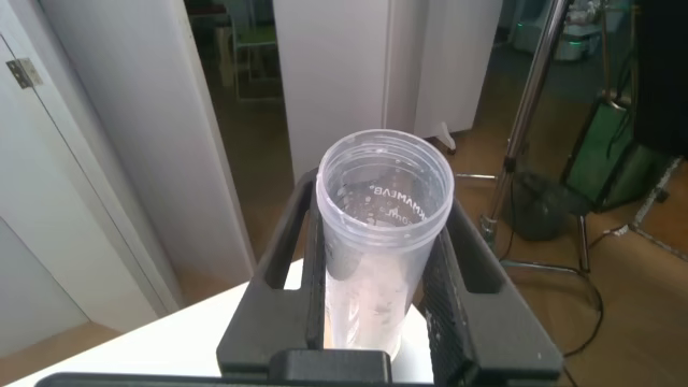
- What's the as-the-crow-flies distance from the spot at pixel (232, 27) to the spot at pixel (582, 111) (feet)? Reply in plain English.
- 8.0ft
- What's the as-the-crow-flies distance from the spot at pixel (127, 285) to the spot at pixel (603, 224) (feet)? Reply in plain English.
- 5.8ft
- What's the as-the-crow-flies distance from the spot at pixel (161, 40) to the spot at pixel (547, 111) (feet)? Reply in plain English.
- 7.9ft
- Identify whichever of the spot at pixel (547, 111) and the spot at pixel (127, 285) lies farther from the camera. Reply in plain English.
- The spot at pixel (547, 111) is the farther one.
